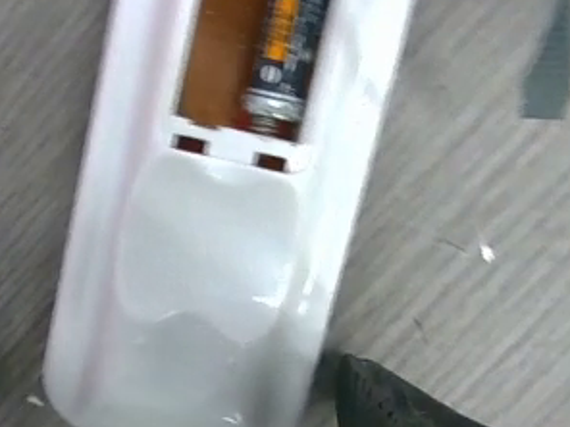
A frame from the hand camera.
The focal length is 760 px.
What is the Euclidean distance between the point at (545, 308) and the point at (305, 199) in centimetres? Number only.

5.9

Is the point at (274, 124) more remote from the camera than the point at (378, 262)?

No

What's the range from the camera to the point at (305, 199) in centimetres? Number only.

13.1

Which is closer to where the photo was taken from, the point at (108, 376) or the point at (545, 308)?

point at (108, 376)

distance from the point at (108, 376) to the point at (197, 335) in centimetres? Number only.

1.9

